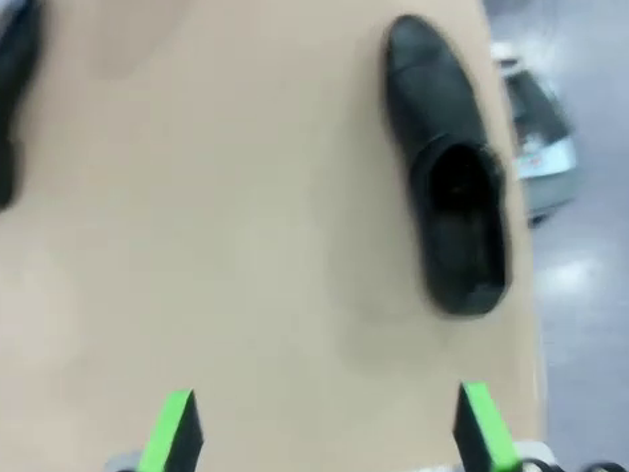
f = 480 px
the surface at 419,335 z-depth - 41 cm.
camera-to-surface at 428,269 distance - 35 cm.
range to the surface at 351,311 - 42 cm.
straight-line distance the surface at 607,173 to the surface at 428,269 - 130 cm.
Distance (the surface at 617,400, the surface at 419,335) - 127 cm.
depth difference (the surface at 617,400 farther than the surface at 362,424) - 84 cm.
